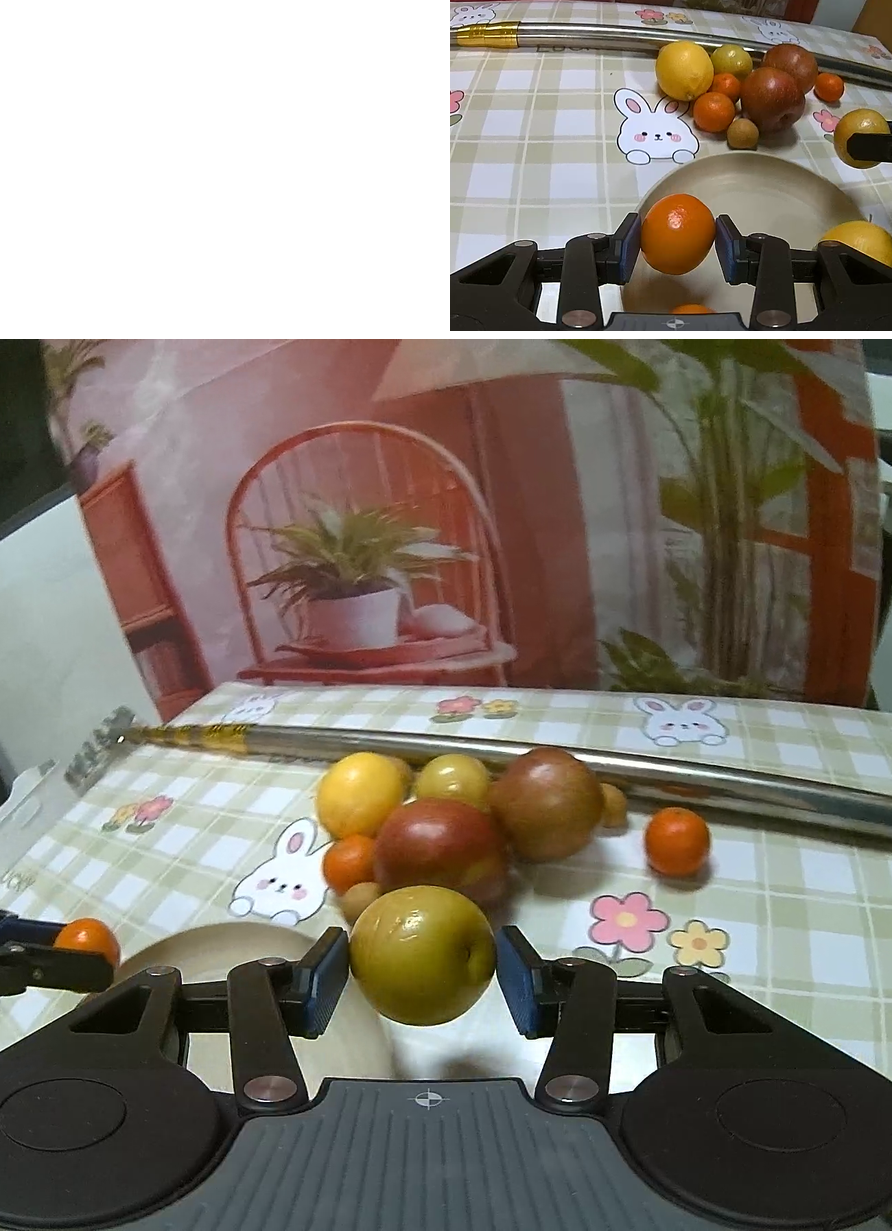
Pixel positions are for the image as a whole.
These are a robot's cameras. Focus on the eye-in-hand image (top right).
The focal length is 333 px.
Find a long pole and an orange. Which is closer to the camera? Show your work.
Long pole: pixel (612, 38), depth ≈ 36.1 cm
Orange: pixel (678, 233), depth ≈ 13.2 cm
Compare the depths: 13.2 < 36.1
Answer: orange
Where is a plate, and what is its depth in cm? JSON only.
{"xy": [753, 173], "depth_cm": 26.3}
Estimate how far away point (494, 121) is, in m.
0.268
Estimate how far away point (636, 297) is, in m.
0.179
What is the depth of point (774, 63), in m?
0.341
